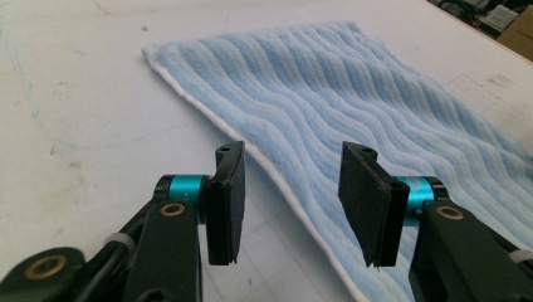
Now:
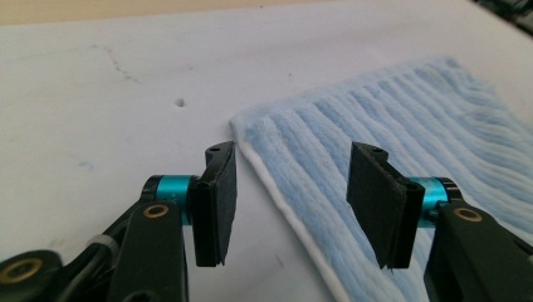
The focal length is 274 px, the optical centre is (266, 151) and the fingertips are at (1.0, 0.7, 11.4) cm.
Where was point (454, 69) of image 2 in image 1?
[350, 31]
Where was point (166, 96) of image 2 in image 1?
[134, 24]
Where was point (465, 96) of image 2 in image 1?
[354, 47]
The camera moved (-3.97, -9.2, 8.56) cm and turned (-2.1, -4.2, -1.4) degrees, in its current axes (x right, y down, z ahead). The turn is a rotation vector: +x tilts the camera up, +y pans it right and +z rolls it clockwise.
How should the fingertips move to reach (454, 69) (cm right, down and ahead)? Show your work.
In image 1: (350, 31)
Lens distortion: small
Corrected for the turn = (350, 31) rotated by (2.1, 4.2, 1.4) degrees = (377, 18)
Disparity in x = 377 - 454 = -77 px
Pixels from centre = 377 - 266 = 111 px
Depth = (focal length × move right - pixels from centre × move ahead) / disparity = (274 × (-3.97) - 111 × 8.56) / (-77) = (-1087.78 - 950.16) / (-77) = -2037.94 / (-77) = 26.5 cm
Right of the camera ≈ 18.4 cm
Down from the camera ≈ -7.9 cm
Offset = (right, down, depth) - fingertips = (18.4, -7.9, 26.5) - (1.0, 0.7, 11.4) = (17.4, -8.6, 15.1) cm
Would the fingertips close on that exact spot? no
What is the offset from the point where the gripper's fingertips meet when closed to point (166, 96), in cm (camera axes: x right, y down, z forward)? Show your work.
In image 1: (134, 24)
Lens distortion: small
Corrected for the turn = (134, 24) rotated by (2.1, 4.2, 1.4) degrees = (159, 13)
Disparity in y = 13 - 96 = -83 px
Pixels from centre = 13 - 151 = -138 px
Depth = (focal length × move down - pixels from centre × move ahead) / disparity = (274 × (-9.2) - (-138) × 8.56) / (-83) = (-2520.8 - (-1181.28)) / (-83) = -1339.52 / (-83) = 16.1 cm
Right of the camera = (x - centre x) × depth / focal length = (166 - 266) × 16.1 / 274 = -5.9 cm
Down from the camera = (y - centre y) × depth / focal length = (96 - 151) × 16.1 / 274 = -3.2 cm
Offset = (right, down, depth) - fingertips = (-5.9, -3.2, 16.1) - (1.0, 0.7, 11.4) = (-6.9, -3.9, 4.7) cm
Would the fingertips close on that exact spot? no
